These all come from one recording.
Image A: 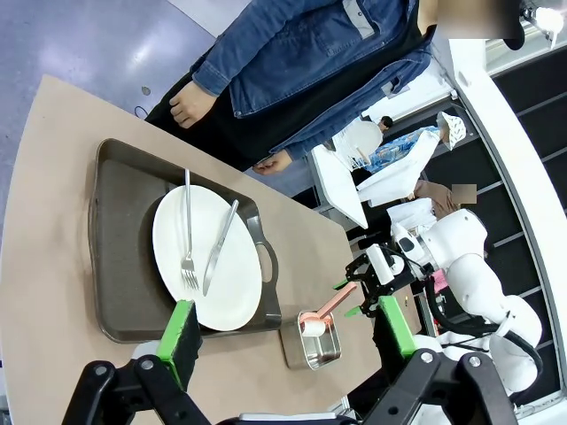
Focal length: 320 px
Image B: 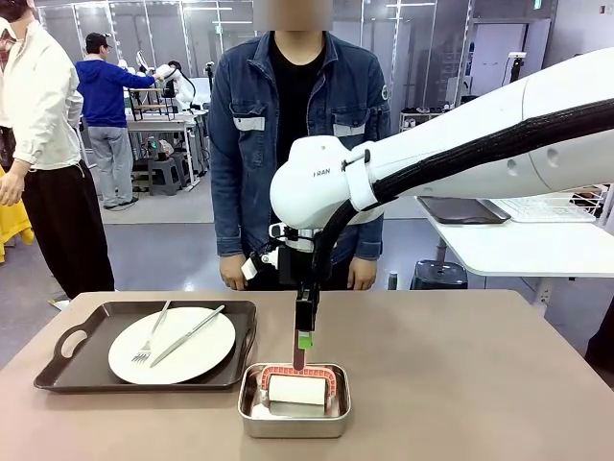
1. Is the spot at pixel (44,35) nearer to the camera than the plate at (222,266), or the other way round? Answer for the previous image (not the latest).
the plate at (222,266)
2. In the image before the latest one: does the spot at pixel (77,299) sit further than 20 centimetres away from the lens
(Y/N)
Y
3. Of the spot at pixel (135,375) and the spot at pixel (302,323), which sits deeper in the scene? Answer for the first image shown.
the spot at pixel (302,323)
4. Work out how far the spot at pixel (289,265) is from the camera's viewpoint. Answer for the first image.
about 79.2 centimetres
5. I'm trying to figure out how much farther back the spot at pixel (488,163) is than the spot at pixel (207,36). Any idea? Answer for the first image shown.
about 90.0 centimetres
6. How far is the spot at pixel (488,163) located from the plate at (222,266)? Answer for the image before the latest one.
about 435.1 centimetres
